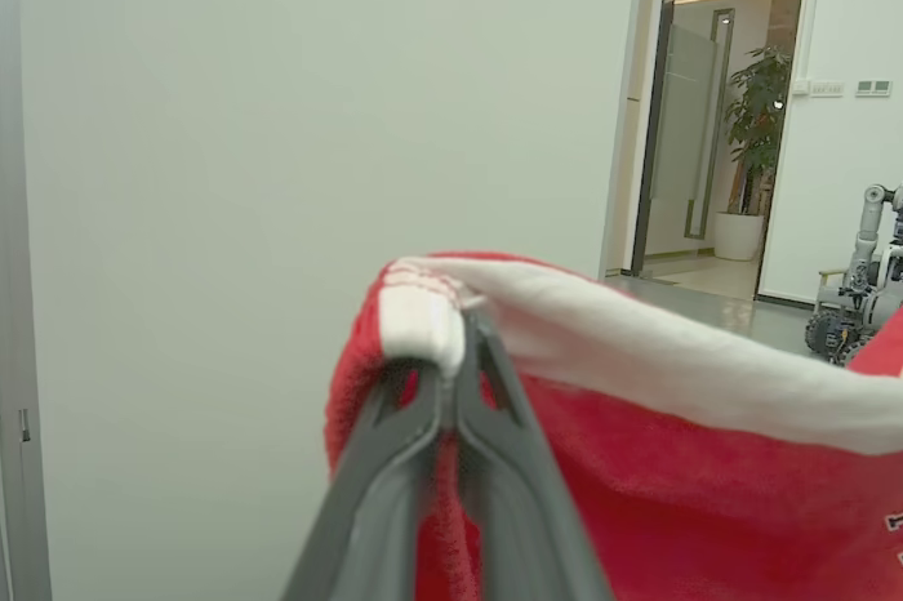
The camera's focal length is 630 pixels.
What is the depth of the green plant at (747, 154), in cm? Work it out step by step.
True span ≈ 118.3 cm
Opposite edges: (739, 213), (764, 48)
Apparent span = √((764 − 739)² + (213 − 48)²) = 167 px
Depth = focal length × true span / apparent span = 630 × 118.3 / 167 = 446.3 cm
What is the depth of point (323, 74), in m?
0.761
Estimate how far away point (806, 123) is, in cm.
362.1
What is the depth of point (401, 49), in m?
0.829
